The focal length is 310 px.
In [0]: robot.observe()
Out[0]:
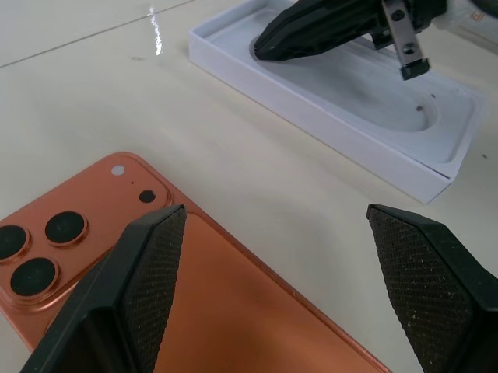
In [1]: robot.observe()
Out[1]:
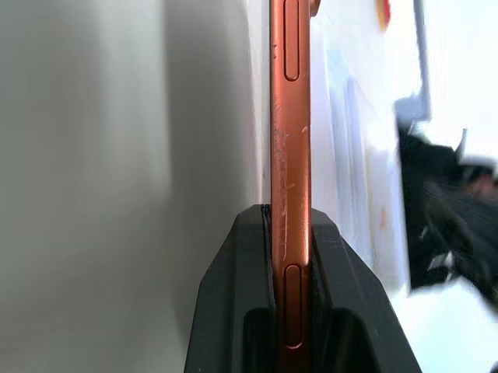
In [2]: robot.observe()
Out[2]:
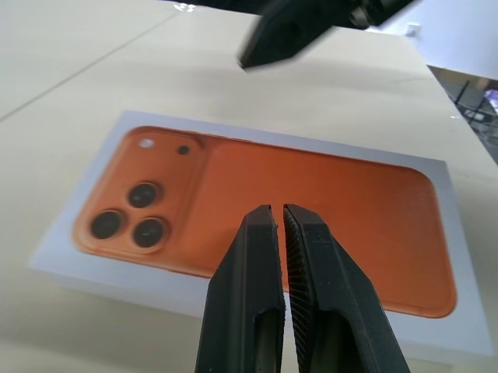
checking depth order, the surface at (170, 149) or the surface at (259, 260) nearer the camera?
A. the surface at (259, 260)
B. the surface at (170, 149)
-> A
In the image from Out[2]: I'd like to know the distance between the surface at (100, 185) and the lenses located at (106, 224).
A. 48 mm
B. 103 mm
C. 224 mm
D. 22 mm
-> D
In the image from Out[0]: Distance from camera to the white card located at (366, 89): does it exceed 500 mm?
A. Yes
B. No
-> B
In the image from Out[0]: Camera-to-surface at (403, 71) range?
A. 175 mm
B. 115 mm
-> A
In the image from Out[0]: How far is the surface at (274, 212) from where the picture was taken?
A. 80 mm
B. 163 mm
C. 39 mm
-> B
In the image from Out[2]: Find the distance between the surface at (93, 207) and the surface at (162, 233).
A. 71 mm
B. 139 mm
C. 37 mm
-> C
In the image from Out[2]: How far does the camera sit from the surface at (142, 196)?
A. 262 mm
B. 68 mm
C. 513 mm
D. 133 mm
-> D
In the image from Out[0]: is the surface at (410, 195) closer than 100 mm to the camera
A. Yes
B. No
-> B
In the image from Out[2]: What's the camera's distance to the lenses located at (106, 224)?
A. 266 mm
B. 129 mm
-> B
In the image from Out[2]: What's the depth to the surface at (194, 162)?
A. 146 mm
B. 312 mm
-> A
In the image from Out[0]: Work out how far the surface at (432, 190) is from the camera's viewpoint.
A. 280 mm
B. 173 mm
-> B
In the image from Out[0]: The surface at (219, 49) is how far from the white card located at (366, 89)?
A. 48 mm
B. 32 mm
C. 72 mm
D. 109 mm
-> D
